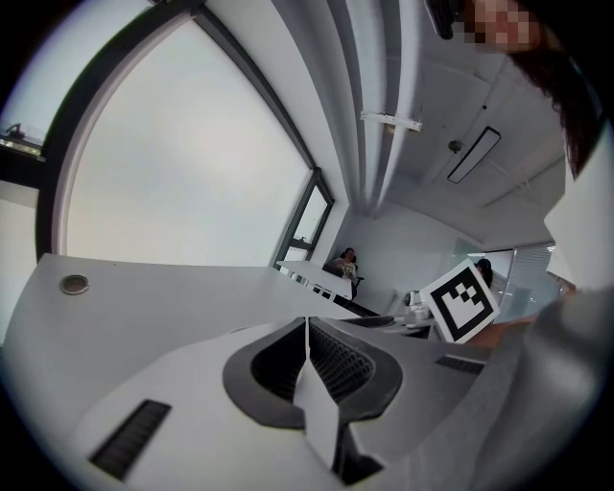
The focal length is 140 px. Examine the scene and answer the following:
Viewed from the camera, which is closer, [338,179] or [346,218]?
[338,179]

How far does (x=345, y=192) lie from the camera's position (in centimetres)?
171.8

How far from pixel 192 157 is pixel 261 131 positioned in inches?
18.65

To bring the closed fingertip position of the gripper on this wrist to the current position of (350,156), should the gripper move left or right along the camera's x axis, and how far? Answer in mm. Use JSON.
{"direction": "right", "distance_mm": 438}

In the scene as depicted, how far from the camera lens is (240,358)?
0.191 ft

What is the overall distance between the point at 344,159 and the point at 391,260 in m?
2.177

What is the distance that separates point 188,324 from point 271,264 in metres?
1.265

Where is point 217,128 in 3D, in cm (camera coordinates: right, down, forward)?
(-45.1, -58.9, 53.5)

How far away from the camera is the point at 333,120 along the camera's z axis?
804 mm

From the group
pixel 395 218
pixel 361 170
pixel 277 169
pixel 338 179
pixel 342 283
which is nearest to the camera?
pixel 277 169

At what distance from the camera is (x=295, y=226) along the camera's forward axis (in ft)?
4.743

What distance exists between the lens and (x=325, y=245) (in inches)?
84.97

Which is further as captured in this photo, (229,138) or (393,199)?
(393,199)

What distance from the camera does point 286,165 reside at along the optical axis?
1099 mm

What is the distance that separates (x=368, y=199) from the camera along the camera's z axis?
6.739 feet

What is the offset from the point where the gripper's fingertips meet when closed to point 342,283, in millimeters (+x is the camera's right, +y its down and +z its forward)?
(302, 272, 1113)

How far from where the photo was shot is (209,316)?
0.812ft

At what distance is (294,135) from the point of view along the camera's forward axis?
0.942 meters

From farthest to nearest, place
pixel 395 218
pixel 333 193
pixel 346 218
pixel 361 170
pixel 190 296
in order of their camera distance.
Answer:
pixel 395 218
pixel 346 218
pixel 333 193
pixel 361 170
pixel 190 296

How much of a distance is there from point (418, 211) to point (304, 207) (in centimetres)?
253.8

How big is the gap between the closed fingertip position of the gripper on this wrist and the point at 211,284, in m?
0.386

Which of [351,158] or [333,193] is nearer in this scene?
[351,158]

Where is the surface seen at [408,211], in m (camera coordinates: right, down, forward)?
(2.054, -0.712, 2.565)

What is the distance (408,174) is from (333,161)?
7.826ft

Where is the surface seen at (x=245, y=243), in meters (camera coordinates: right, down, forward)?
(-0.481, -0.024, 1.065)

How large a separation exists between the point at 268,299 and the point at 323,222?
1847mm

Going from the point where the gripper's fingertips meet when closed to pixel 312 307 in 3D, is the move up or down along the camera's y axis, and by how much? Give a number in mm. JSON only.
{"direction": "down", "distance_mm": 172}
